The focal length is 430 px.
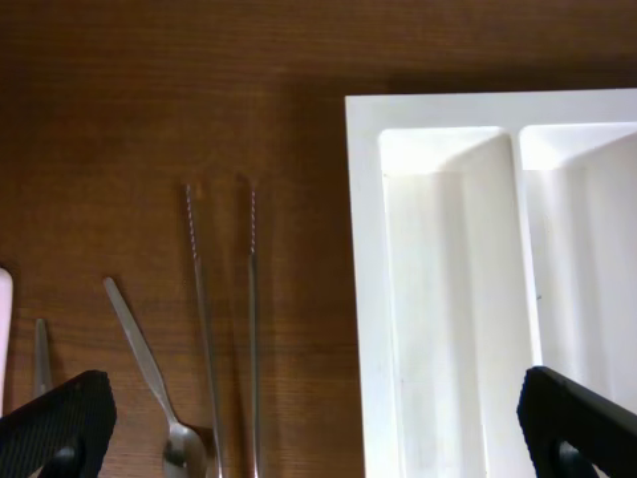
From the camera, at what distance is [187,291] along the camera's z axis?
0.269 m

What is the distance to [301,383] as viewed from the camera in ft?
0.866

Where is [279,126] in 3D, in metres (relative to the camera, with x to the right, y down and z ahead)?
(-0.026, -0.074, 0.285)

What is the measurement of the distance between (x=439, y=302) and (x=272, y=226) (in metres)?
0.116

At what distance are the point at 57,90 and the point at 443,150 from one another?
9.99 inches

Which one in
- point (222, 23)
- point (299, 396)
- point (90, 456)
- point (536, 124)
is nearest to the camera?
point (90, 456)

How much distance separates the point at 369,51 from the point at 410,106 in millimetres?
82

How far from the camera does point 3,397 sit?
25.8 centimetres

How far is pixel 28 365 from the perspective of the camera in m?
0.262

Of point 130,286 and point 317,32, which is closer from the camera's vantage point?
point 130,286

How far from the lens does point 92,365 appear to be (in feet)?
0.861

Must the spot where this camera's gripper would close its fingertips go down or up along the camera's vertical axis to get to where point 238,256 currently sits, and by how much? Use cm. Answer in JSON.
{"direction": "up", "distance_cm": 2.3}

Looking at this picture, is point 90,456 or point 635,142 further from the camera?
point 635,142

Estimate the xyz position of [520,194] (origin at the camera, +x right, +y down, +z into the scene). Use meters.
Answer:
(0.109, -0.024, 0.231)

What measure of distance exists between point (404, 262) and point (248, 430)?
0.141 m

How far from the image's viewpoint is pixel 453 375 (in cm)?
26.5

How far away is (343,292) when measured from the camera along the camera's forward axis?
0.891 feet

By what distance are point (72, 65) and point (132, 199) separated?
102 mm

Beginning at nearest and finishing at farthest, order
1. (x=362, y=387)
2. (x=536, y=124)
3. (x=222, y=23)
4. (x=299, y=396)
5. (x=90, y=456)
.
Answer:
(x=90, y=456)
(x=362, y=387)
(x=536, y=124)
(x=299, y=396)
(x=222, y=23)

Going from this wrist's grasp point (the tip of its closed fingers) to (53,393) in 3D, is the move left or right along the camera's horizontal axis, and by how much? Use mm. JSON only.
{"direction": "left", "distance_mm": 49}

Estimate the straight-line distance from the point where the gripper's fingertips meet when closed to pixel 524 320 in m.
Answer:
0.171

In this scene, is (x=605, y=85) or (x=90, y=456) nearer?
(x=90, y=456)

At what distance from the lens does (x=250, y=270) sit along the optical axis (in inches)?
10.69

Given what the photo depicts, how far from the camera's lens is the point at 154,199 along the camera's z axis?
277 millimetres

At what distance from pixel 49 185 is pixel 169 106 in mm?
92

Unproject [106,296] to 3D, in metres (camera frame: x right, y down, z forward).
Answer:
(-0.132, 0.036, 0.268)

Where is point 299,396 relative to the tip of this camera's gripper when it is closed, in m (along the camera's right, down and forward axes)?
(-0.011, 0.062, 0.168)
